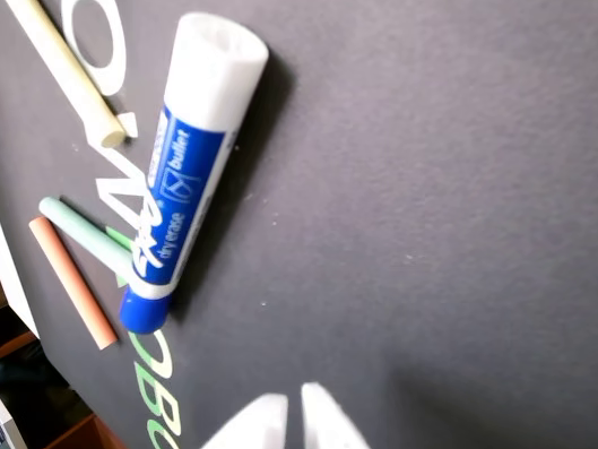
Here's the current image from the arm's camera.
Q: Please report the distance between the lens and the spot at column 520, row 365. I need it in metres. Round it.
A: About 0.07m
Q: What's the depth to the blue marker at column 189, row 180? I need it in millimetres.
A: About 90mm
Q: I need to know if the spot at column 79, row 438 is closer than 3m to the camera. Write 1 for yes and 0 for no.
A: 1
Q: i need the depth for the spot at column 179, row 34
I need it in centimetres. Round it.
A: About 7cm
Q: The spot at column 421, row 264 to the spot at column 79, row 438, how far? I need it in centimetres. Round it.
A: About 146cm
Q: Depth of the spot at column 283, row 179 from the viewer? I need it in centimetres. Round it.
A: About 9cm
